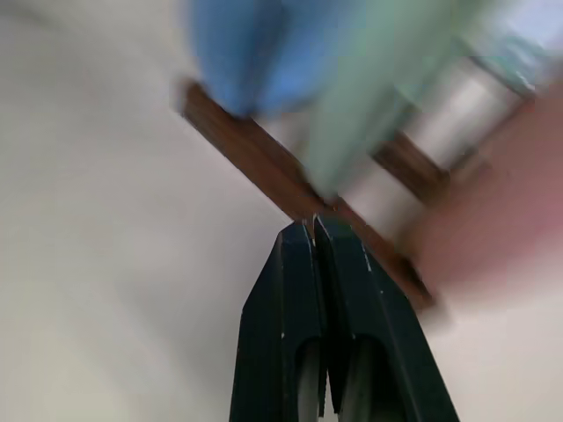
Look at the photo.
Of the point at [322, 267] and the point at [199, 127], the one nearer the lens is the point at [322, 267].
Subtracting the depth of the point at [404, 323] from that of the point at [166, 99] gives 176 millimetres.
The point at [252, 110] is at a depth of 210 millimetres.
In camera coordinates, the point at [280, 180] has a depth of 207 millimetres.
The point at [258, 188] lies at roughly 214 millimetres from the camera.
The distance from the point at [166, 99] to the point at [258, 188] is 92 millimetres.
